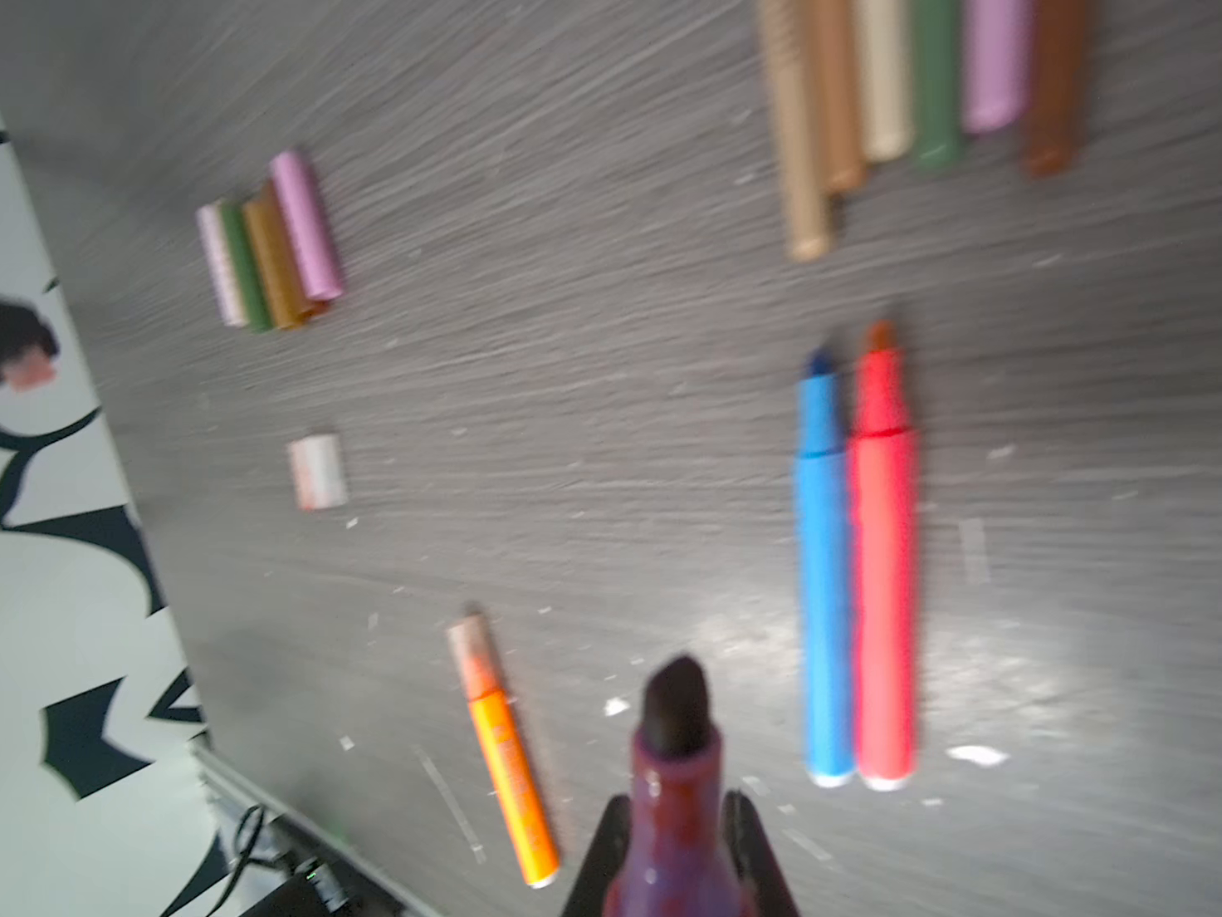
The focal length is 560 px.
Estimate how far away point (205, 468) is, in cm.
41.7
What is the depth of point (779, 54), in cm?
13.4
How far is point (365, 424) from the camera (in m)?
0.286
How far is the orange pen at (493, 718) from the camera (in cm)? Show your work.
Real size ≈ 13.0 cm
Opposite edges: (463, 618), (545, 884)
Size in pixels = √((545 - 463)² + (884 - 618)²) = 278 px
Depth = focal length · real size / size in pixels = 560 · 13.0 / 278 = 26.2 cm
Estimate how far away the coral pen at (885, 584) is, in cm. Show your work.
Real size ≈ 12.2 cm
Opposite edges: (880, 322), (890, 789)
Size in pixels = √((890 - 880)² + (789 - 322)²) = 467 px
Depth = focal length · real size / size in pixels = 560 · 12.2 / 467 = 14.6 cm
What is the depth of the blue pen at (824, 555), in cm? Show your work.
Real size ≈ 12.2 cm
Opposite edges: (817, 353), (833, 786)
Size in pixels = √((833 - 817)² + (786 - 353)²) = 433 px
Depth = focal length · real size / size in pixels = 560 · 12.2 / 433 = 15.8 cm
